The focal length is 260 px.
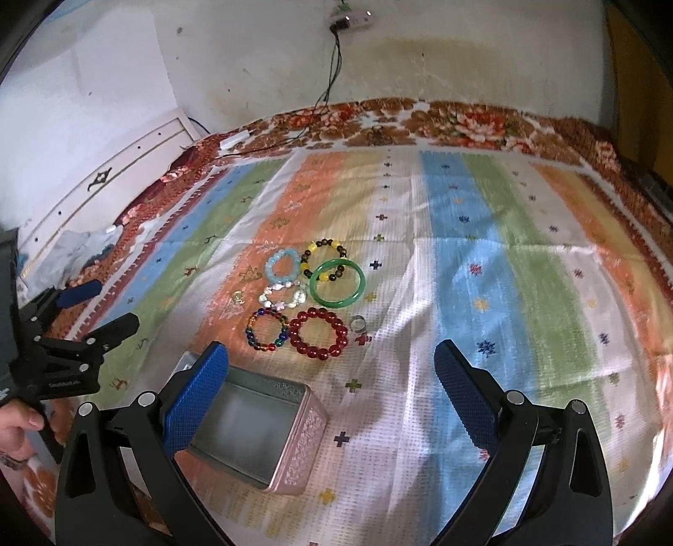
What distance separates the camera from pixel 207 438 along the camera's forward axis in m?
0.210

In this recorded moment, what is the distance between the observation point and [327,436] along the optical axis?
20.4 centimetres

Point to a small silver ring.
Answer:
(358,323)

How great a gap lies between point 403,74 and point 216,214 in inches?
33.05

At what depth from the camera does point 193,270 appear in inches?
16.50

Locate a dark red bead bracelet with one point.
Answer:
[319,332]

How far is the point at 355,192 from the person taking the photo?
1.647 feet

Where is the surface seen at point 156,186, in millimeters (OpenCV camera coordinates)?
(-730, -364, 825)

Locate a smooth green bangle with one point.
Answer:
(337, 283)

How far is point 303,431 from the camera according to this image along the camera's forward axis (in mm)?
165

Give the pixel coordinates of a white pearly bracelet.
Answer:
(282, 296)

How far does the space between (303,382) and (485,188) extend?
49.6cm

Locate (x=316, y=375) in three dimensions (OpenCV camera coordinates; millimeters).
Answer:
(-20, 104, 255)

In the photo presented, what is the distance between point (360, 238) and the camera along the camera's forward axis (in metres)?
0.397

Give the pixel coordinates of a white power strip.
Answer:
(351, 18)

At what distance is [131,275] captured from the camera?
45.9 centimetres

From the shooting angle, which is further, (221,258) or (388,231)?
(221,258)

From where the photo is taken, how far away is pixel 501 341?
0.238 m

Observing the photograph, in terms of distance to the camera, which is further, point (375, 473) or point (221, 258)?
point (221, 258)

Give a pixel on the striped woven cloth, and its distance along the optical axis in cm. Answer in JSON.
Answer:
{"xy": [483, 261], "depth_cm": 32.0}

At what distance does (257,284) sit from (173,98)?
1.360 m

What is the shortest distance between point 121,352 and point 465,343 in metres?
0.501

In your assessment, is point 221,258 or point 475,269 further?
point 221,258
